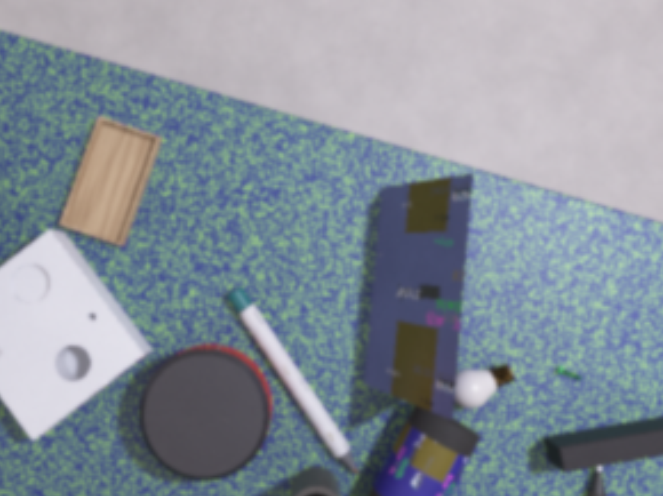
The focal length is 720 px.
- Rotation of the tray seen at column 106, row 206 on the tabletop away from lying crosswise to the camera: 71 deg
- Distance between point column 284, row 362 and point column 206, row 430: 7 cm
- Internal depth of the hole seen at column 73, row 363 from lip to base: 2 cm
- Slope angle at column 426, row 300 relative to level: 68 deg
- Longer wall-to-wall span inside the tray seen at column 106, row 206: 8 cm
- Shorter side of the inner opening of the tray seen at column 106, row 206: 4 cm
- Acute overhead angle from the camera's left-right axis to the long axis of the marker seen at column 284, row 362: 55 deg
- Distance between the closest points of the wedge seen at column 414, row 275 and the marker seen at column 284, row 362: 3 cm
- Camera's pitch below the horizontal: 87 deg
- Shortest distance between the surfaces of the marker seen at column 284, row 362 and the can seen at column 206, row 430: 1 cm
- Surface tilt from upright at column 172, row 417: 90 deg
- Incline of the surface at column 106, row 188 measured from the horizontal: 0 deg
